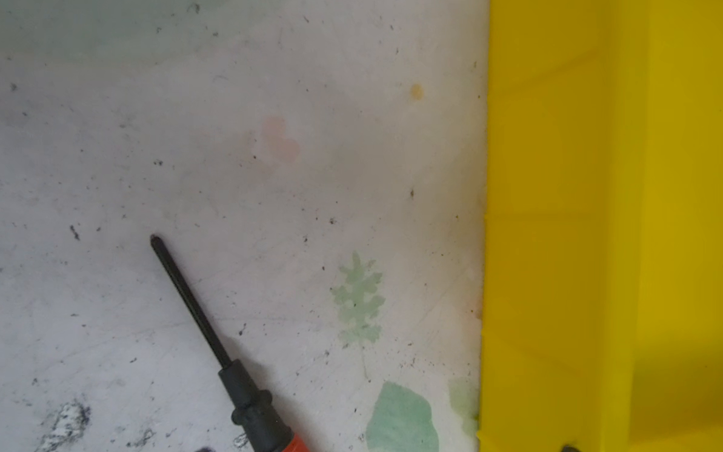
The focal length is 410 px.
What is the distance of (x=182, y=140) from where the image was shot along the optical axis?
0.485 feet

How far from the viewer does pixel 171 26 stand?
147 millimetres

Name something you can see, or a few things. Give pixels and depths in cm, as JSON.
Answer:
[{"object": "empty bin", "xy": [545, 208], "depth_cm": 13.1}, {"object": "tabletop", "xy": [9, 145], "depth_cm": 13.6}]

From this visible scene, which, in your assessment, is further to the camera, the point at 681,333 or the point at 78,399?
the point at 681,333

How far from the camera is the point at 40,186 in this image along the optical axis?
138mm

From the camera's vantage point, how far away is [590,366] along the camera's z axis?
0.352 feet

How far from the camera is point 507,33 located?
159mm

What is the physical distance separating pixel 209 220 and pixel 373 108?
7.3 cm

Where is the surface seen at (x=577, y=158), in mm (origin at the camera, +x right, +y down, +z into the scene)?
(63, -18, 116)

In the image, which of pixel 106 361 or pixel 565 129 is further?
pixel 106 361

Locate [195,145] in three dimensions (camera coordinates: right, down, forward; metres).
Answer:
(-0.057, -0.026, 0.149)

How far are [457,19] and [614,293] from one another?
123 mm

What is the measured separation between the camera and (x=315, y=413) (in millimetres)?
160

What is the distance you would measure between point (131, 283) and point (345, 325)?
76 mm

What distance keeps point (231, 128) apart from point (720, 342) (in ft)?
0.875

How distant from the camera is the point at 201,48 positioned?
14.9cm

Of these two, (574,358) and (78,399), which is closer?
(574,358)

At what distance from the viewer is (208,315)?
0.493ft
